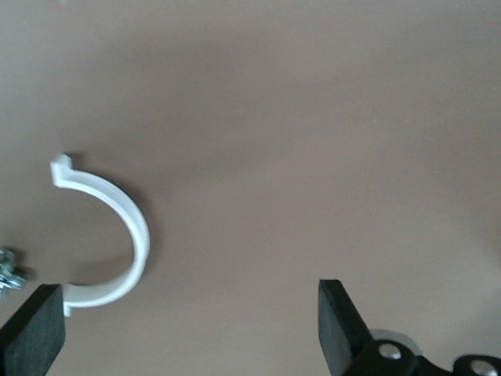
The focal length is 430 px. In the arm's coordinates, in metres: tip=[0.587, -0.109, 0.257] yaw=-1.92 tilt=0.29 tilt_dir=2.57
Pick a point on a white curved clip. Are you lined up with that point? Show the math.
White curved clip: pixel (66, 178)
Where the gripper would land: (227, 91)
Offset right in the image ≈ -0.163 m
Offset up in the image ≈ -0.087 m
Image right, in the arm's axes = (cos(yaw), sin(yaw)) = (cos(-1.92), sin(-1.92)) = (-0.342, -0.940)
Image up, in the arm's axes = (-sin(yaw), cos(yaw)) = (0.940, -0.342)
Move = offset right × image right + offset up × image up = -0.163 × (-0.342, -0.940) + (-0.087) × (0.940, -0.342) = (-0.026, 0.183) m
New position = tip + move = (0.587, -0.109) + (-0.026, 0.183) = (0.561, 0.074) m
Length of the move = √((-0.026)² + 0.183²) = 0.185 m
Lined up (within 0.02 m)? 0.185 ≥ 0.02, so no
